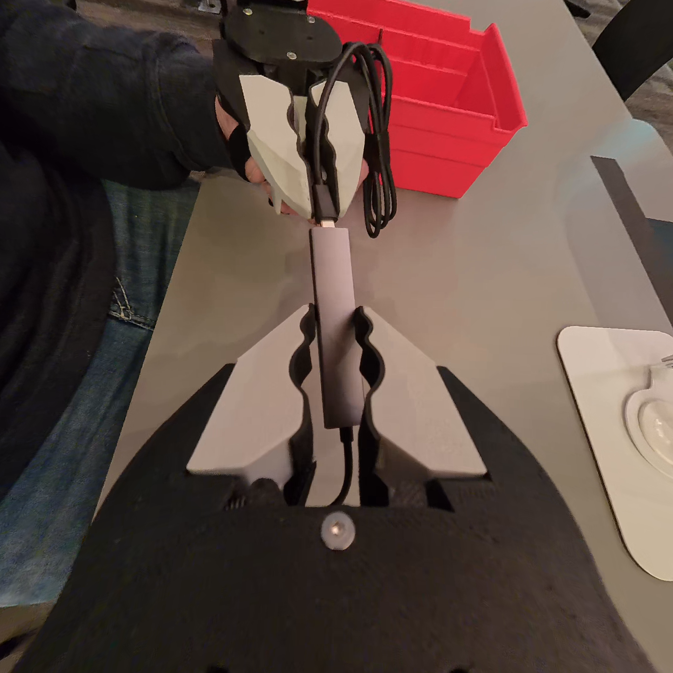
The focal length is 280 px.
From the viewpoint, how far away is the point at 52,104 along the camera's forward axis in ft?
0.81

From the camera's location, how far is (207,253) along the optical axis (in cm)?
28.9

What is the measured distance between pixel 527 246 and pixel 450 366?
0.698 feet

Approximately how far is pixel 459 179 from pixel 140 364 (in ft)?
1.37

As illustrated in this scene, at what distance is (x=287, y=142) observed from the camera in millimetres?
152

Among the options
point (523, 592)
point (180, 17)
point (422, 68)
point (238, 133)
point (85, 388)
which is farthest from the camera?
point (180, 17)

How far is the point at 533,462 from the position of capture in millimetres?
65

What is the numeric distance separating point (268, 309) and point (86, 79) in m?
0.25

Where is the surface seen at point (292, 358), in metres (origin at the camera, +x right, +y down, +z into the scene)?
(-0.015, 0.007, 0.097)

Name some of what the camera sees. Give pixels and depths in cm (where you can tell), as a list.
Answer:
- cable (379, 145)
- slim grey hub (333, 327): 14.2 cm
- grey table (455, 291): 31.8 cm
- red bin (437, 109): 27.4 cm

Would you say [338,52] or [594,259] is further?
[594,259]

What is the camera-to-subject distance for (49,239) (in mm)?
241

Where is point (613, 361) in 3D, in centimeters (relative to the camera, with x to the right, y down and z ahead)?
(30.0, 2.7, 30.6)

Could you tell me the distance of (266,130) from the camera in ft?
0.50

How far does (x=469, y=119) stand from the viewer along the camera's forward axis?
279mm

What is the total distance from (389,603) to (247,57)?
0.807 ft

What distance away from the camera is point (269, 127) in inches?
6.04

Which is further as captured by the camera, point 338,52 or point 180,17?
point 180,17
